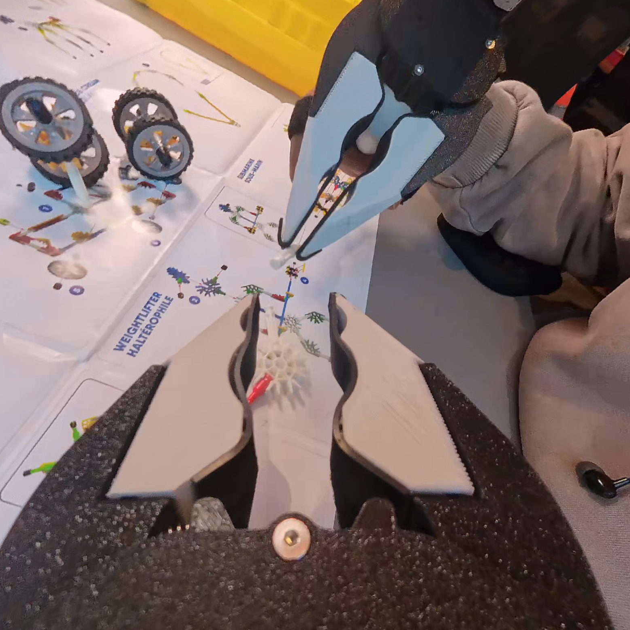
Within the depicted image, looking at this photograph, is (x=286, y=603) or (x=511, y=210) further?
(x=511, y=210)

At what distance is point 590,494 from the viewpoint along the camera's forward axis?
189 mm

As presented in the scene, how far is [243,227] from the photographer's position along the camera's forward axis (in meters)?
0.255

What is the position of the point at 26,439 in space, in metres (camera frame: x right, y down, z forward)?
(-0.122, 0.053, 0.129)

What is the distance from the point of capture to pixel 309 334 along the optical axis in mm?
221

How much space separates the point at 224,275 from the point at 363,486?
0.181 metres

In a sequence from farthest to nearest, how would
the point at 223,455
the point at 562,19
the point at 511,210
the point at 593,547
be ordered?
the point at 562,19
the point at 511,210
the point at 593,547
the point at 223,455

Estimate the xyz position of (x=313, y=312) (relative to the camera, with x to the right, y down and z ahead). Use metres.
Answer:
(-0.002, -0.001, 0.234)

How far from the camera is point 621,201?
0.318 metres

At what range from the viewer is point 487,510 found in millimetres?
60

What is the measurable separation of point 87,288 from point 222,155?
0.180 metres

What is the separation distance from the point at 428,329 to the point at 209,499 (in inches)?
9.58

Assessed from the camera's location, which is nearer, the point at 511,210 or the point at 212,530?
the point at 212,530

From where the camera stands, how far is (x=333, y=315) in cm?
12.9

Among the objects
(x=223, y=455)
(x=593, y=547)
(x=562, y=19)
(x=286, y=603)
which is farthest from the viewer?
(x=562, y=19)

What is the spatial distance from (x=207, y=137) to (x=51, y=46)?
5.85 inches

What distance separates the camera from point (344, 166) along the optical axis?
9.35 inches

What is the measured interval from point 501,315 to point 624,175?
160 mm

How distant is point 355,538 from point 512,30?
4.771ft

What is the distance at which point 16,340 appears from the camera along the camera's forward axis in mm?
149

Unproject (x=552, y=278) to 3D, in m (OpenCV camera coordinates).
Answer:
(0.262, -0.039, 0.379)

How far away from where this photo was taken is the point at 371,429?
0.075 metres

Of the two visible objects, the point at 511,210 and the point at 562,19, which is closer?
the point at 511,210
